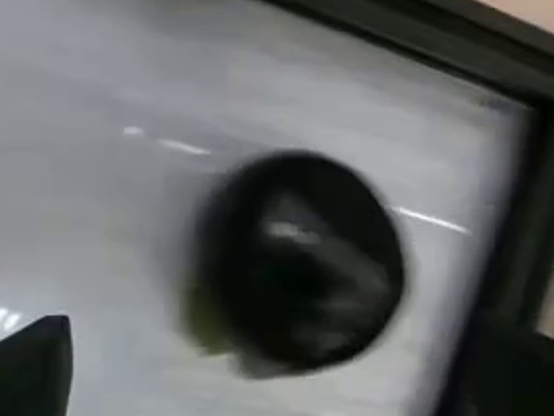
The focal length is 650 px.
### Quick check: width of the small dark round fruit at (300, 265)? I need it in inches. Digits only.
2.2

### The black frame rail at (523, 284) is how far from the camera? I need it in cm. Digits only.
22.7

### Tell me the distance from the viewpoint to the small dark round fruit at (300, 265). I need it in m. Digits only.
0.175

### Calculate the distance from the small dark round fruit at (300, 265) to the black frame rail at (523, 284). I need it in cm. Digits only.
10.0

